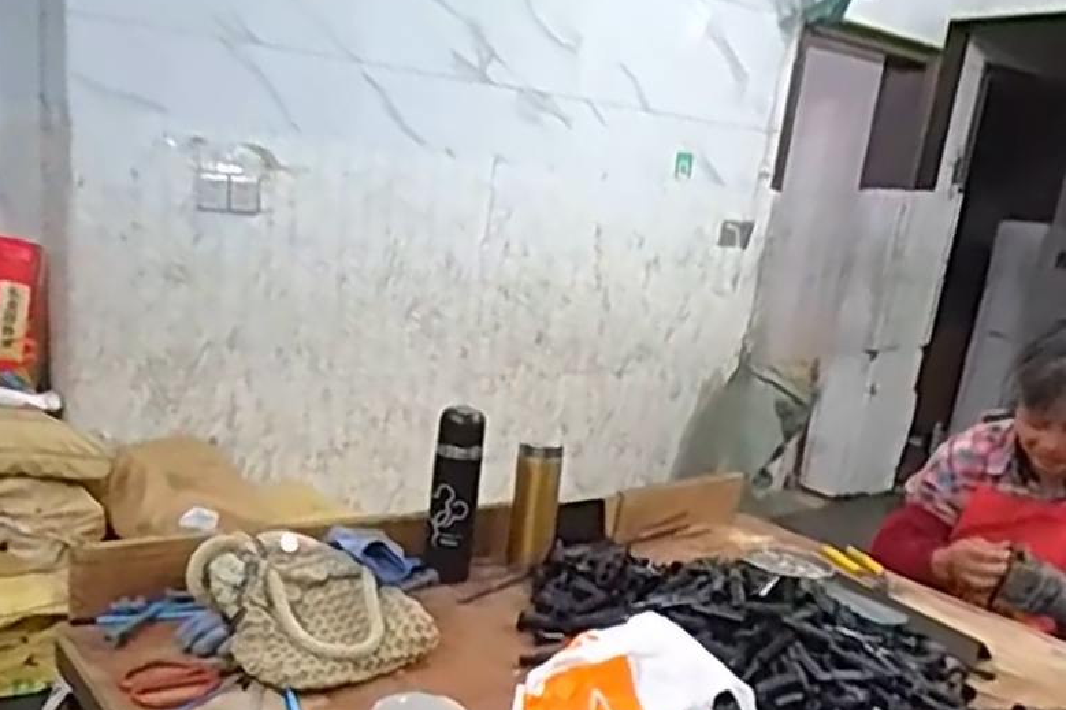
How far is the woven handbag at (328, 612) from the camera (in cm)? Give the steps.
Edges: (205, 539), (394, 672)
Actual size ≈ 25.7 cm
Size in the image = √((394 - 205)² + (672 - 539)²) = 231 px
Focal length ≈ 1010 px
Distance = focal length × actual size / size in the image = 1010 × 25.7 / 231 = 112.4 cm
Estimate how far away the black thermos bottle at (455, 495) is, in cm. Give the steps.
Edges: (463, 406), (444, 583)
Actual size ≈ 24.0 cm
Size in the image = √((463 - 444)² + (583 - 406)²) = 178 px
Distance = focal length × actual size / size in the image = 1010 × 24.0 / 178 = 136.2 cm
